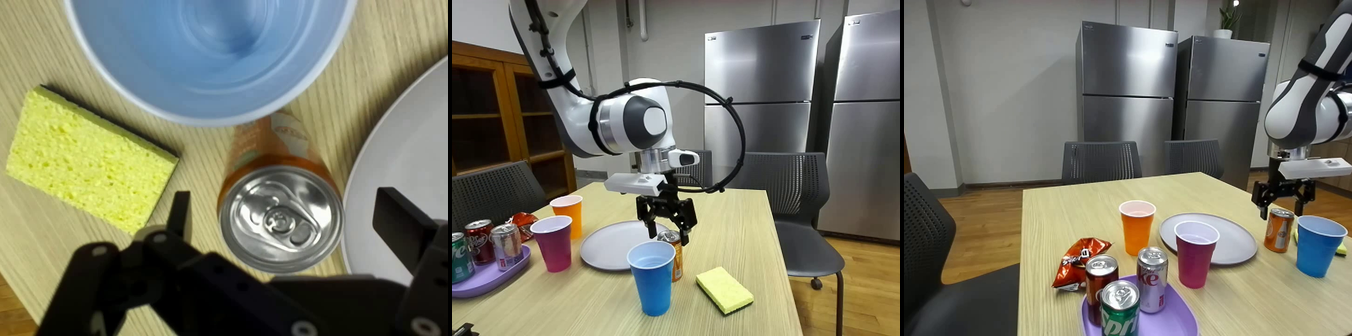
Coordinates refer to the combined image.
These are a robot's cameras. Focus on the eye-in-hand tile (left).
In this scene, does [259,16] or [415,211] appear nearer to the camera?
[415,211]

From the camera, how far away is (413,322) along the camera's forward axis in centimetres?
7.3

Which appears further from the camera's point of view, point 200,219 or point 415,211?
point 200,219

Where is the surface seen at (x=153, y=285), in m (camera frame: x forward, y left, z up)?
(0.117, 0.024, -0.040)

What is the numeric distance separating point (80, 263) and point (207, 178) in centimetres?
16.3

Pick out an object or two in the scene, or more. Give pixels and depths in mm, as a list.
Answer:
- orange soda can (280, 215): 145 mm

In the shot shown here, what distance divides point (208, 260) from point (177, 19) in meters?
0.166

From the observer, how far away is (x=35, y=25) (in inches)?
9.13

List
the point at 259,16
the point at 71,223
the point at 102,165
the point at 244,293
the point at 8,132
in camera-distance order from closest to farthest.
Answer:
the point at 244,293
the point at 259,16
the point at 102,165
the point at 8,132
the point at 71,223

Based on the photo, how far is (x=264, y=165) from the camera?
0.474 feet

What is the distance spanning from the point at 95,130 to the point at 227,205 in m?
0.128

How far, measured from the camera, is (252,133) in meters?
0.186

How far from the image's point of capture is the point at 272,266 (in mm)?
153

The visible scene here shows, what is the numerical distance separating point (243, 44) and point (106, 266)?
16.8 centimetres

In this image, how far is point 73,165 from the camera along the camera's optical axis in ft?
0.792

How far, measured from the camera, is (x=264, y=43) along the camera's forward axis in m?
0.200

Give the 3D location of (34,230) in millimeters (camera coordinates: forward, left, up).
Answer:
(290, 162, -53)

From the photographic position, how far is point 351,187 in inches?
9.64
